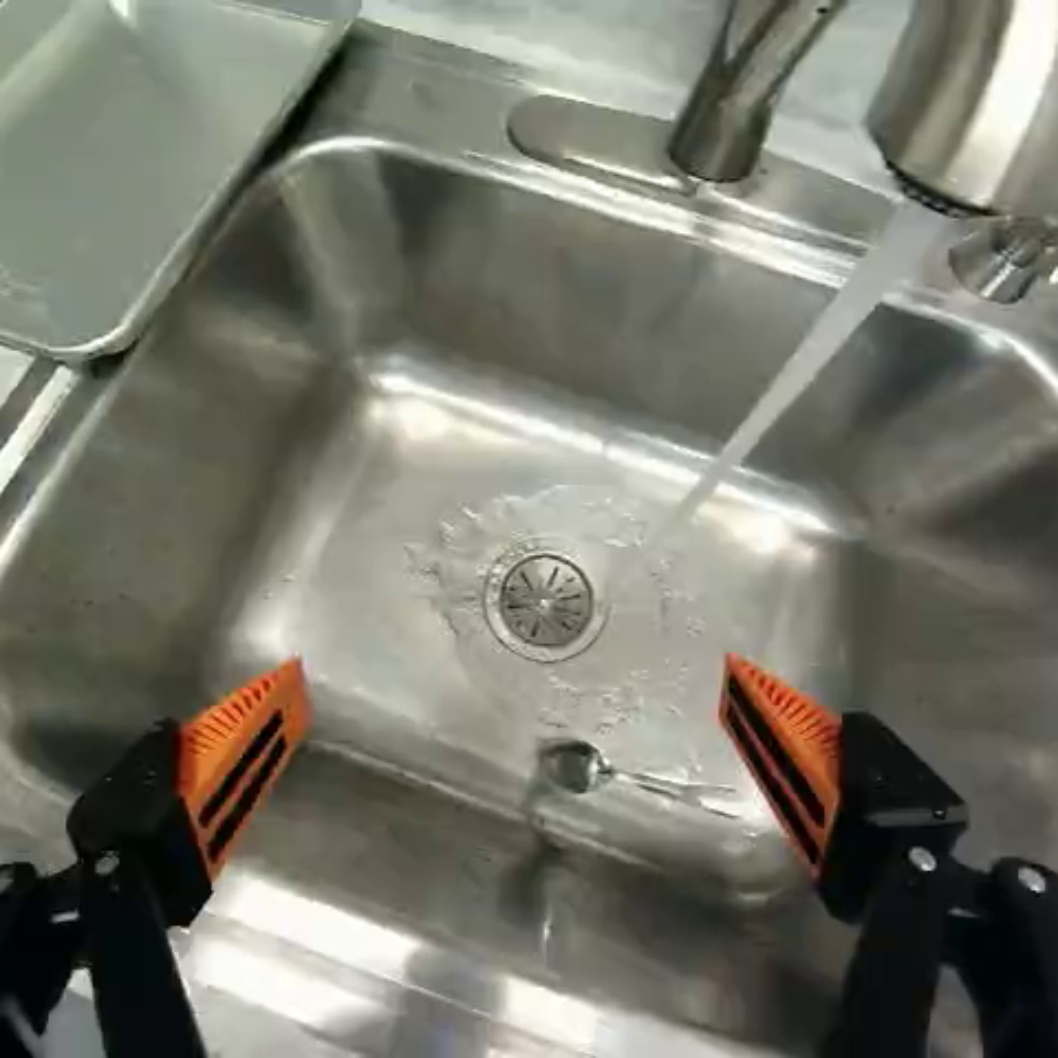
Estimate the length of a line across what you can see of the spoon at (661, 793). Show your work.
Real size ≈ 16.8 cm
Endpoints: (541, 756), (736, 817)
Apparent size = √((736 - 541)² + (817 - 756)²) = 204 px
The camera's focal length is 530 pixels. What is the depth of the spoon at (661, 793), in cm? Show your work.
Depth = focal length · real size / apparent size = 530 · 16.8 / 204 = 43.6 cm
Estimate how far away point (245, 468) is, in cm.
40.7
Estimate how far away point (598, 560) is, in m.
0.50
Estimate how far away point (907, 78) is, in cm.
12.1
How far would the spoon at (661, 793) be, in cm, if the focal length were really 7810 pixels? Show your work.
Depth = focal length · real size / apparent size = 7810 · 16.8 / 204 = 643.2 cm
